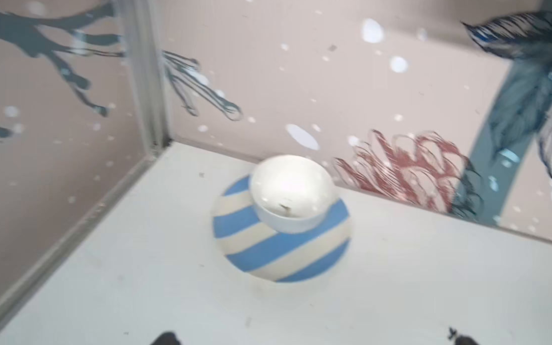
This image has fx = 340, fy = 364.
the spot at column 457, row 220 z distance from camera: 52.8 centimeters.
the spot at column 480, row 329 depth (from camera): 40.0 centimeters.
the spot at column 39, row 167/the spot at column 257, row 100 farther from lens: The spot at column 257, row 100.
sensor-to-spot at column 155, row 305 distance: 41.6 centimeters.
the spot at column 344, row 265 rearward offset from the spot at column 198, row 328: 6.1 centimeters.
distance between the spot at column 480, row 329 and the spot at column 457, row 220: 17.5 centimeters.
